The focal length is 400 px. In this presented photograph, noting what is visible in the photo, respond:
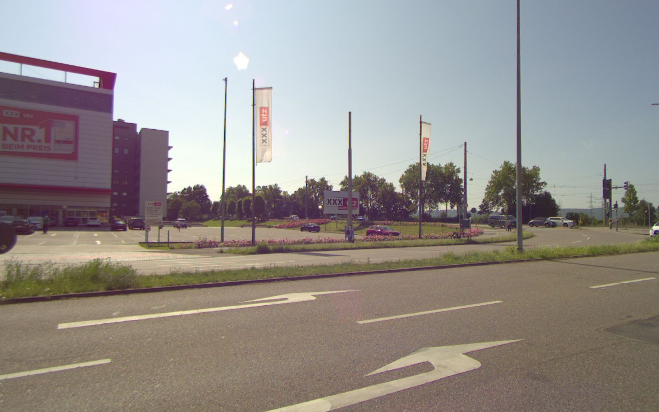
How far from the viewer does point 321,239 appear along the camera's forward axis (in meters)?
30.9

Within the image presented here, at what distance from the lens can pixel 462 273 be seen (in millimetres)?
9827

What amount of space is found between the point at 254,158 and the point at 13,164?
6269 cm

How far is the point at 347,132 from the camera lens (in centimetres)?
3170

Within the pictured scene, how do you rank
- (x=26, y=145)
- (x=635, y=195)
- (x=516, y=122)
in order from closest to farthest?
(x=516, y=122)
(x=26, y=145)
(x=635, y=195)

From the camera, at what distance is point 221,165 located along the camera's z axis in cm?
3384

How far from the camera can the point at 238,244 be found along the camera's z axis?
2333cm

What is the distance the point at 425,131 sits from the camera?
121 feet

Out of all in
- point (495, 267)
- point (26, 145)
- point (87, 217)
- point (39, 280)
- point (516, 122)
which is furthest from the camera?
point (26, 145)

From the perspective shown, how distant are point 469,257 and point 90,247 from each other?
21912mm

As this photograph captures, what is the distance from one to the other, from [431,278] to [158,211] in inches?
1001

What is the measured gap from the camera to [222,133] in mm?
34035

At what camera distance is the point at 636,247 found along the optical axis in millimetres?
17574

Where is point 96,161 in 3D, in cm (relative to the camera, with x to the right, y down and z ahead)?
(-4335, -795, 7428)

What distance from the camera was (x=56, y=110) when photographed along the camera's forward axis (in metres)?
71.2

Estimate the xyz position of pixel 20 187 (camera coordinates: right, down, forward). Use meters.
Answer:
(-53.03, -3.07, 68.43)

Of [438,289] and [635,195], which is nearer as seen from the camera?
[438,289]

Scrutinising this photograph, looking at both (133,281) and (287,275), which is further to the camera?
(287,275)

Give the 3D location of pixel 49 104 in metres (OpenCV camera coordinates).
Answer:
(-49.54, -17.17, 70.72)

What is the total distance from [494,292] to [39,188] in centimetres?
8258

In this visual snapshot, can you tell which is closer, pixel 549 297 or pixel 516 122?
pixel 549 297

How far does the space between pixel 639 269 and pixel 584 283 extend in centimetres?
376

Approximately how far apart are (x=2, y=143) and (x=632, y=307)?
8588cm
